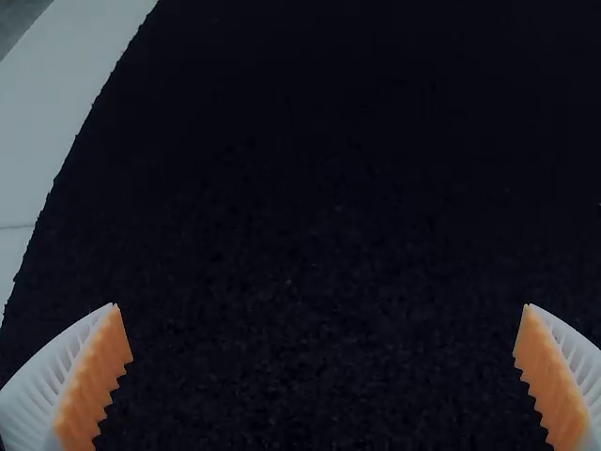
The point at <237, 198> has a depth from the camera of 0.263 metres.
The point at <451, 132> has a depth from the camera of 0.289 metres.
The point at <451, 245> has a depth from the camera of 0.239 metres.
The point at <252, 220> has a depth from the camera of 0.254 metres.
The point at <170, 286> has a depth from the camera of 0.230 metres.
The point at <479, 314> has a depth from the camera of 0.214 metres.
